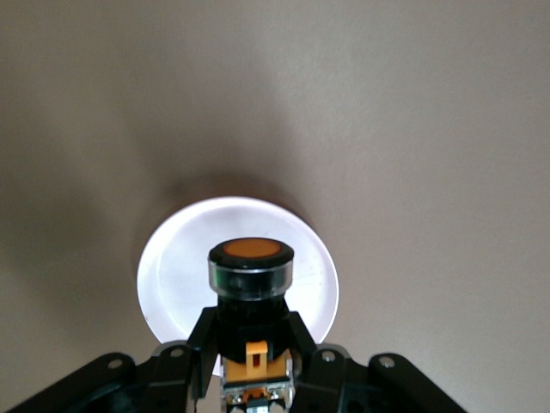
Less than 7 cm between the lens and point (227, 299)? Yes or no?
Answer:
no
Estimate the true distance between point (278, 46) and the orange switch at (250, 266).
Answer:
20.7 cm
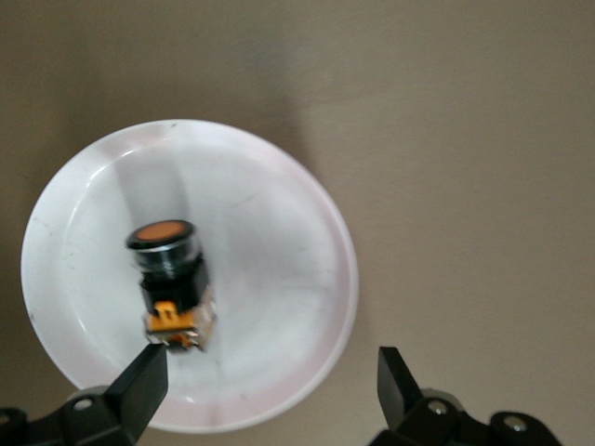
Less than 44 cm between the lens and the switch at (167, 279)? Yes or no?
Answer:
yes
Estimate the true distance between the plate at (279, 279) and the switch at (167, 279).
Answer:
6.7 cm
